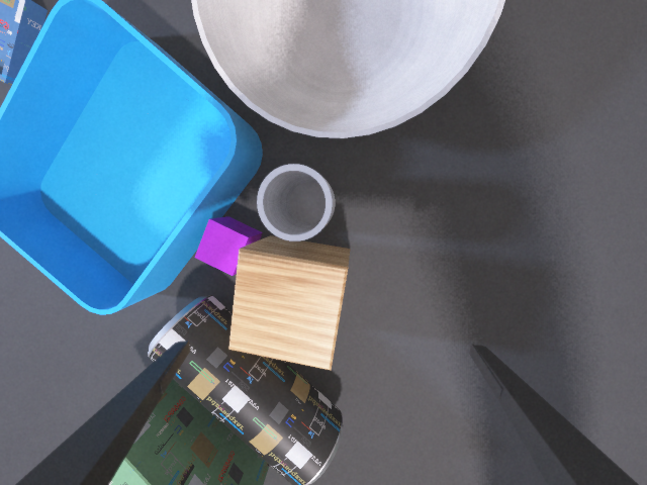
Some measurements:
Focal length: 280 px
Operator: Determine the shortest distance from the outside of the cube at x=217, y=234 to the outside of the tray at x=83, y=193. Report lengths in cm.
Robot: roughly 0.4 centimetres
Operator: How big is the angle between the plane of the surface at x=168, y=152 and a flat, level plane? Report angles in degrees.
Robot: roughly 0 deg
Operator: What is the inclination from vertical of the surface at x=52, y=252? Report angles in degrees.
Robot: roughly 0 deg
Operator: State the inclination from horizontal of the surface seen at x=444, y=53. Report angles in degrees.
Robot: roughly 47 deg
